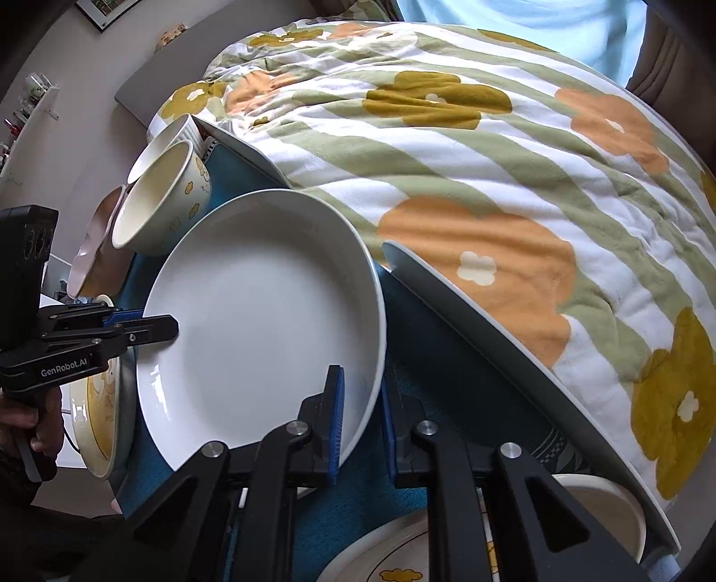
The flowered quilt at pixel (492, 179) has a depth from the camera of 327 mm.
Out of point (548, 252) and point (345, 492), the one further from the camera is point (548, 252).
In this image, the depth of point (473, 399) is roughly 109 mm.
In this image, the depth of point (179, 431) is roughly 127 mm.
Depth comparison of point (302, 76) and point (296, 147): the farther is point (302, 76).
